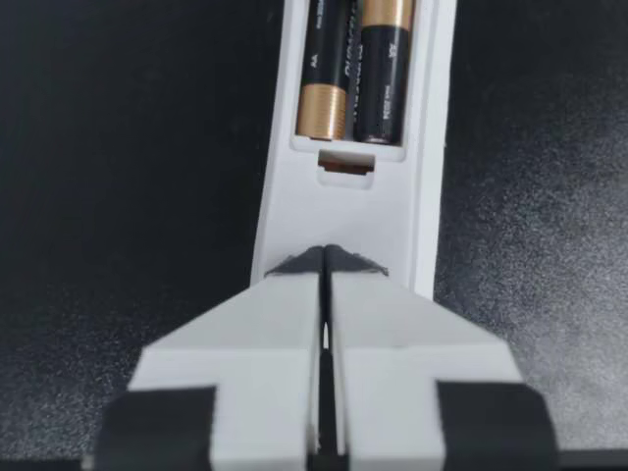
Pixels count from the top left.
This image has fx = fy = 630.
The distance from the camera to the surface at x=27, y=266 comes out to 19.6 cm.
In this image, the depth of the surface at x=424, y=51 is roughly 18.2 cm.
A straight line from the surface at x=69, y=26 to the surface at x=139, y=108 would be 3.6 cm long.
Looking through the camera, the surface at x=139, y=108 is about 20.0 cm away.
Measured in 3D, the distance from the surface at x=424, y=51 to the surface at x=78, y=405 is 15.0 cm.
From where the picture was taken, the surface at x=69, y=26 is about 20.1 cm away.
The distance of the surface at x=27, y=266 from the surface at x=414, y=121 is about 12.7 cm.
